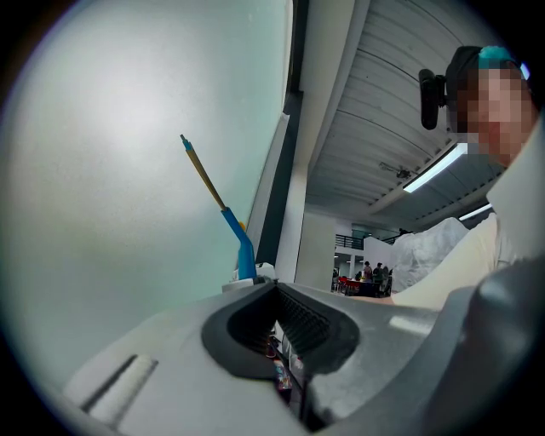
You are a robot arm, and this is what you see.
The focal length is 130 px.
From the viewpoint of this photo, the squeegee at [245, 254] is 0.2 m away.
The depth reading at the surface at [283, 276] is 1.3 m.
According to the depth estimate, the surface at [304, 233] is 1.4 m from the camera.
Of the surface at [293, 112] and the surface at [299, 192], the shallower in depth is the surface at [293, 112].
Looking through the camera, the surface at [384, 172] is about 1.7 m away.
